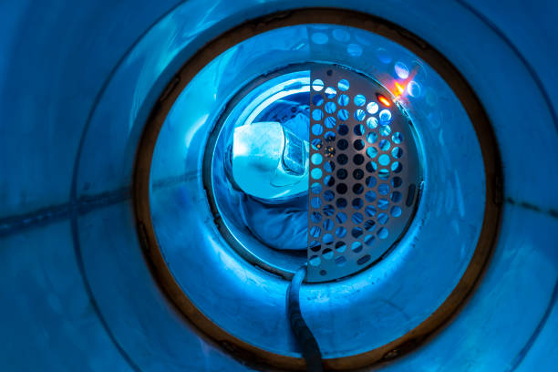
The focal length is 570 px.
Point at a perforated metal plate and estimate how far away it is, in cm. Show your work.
Pixel: (356, 173)
Endpoints: (355, 272), (358, 75)
Apparent size = √((358 − 355)² + (272 − 75)²) = 197 px
Actual size ≈ 66.0 cm
Depth = focal length × actual size / apparent size = 570 × 66.0 / 197 = 191.0 cm
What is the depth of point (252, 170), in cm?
185.2
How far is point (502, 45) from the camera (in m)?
1.35
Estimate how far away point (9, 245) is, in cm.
115.1
